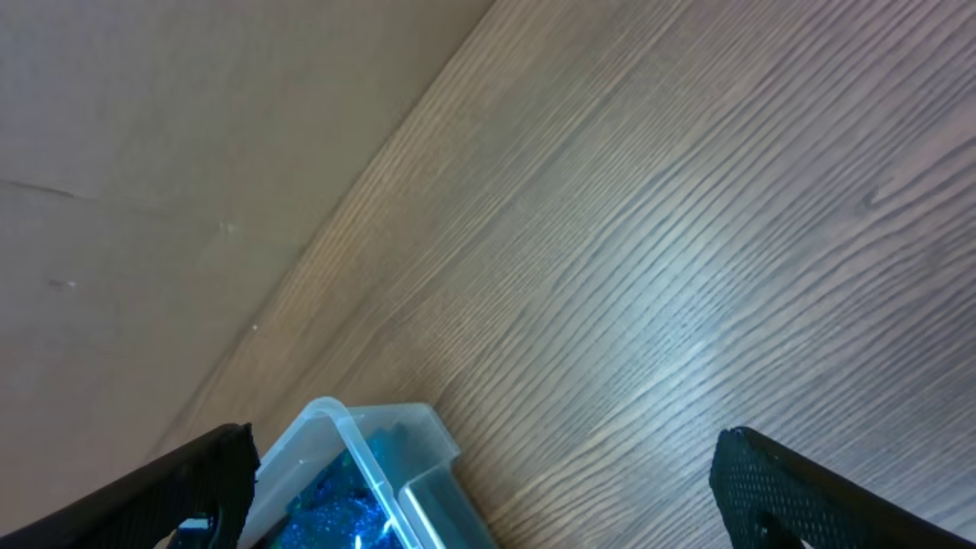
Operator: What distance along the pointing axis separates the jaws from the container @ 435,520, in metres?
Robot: 0.201 metres.
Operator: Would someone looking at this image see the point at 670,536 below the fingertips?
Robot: Yes.
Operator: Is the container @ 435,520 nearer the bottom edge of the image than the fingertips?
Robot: Yes.
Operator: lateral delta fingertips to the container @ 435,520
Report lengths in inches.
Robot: 1.6 inches to the left.
